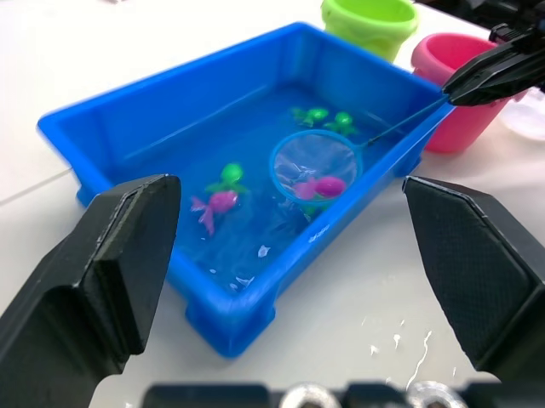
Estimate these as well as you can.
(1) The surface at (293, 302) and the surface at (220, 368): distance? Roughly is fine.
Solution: 6 centimeters
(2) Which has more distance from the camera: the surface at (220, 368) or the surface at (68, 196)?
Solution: the surface at (68, 196)
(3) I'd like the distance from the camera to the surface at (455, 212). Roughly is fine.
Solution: 7 centimeters
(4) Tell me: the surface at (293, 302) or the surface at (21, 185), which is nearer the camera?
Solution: the surface at (293, 302)
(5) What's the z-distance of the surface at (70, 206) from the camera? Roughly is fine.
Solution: 26 centimeters
